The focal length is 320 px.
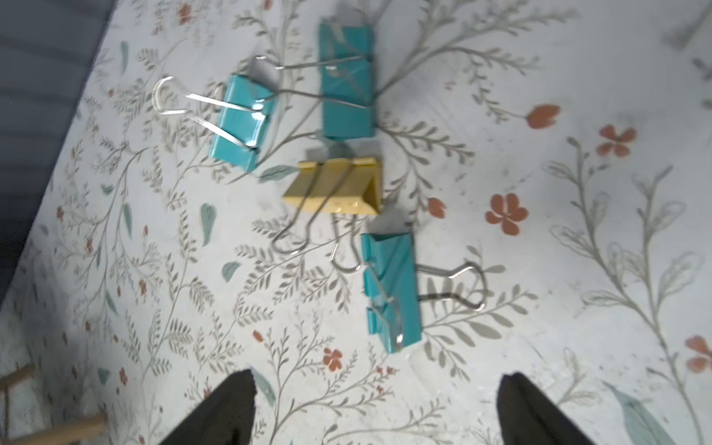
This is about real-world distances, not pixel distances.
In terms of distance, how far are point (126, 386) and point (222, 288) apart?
0.199m

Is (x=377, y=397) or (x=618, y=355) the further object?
(x=377, y=397)

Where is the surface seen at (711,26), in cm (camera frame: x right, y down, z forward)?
(11.6, -5.9, 9.4)

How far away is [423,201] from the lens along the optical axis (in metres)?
0.155

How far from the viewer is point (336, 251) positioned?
0.615 feet

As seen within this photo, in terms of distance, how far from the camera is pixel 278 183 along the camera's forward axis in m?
0.206

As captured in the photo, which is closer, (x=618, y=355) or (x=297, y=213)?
(x=618, y=355)

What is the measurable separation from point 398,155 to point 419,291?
0.065 m

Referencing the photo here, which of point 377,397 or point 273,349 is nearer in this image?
point 377,397

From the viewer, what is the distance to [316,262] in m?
0.196

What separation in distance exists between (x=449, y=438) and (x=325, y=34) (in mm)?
197

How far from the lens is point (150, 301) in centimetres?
30.7

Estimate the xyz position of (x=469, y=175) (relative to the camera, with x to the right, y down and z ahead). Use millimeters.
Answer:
(52, -20, 142)

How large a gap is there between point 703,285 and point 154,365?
383 millimetres

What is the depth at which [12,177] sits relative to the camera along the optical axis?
0.425 meters

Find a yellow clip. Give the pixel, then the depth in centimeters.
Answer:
(337,193), 15.8 centimeters

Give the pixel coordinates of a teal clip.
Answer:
[388,290]

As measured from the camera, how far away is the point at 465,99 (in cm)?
13.8

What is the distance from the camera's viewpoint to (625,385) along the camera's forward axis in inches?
4.69
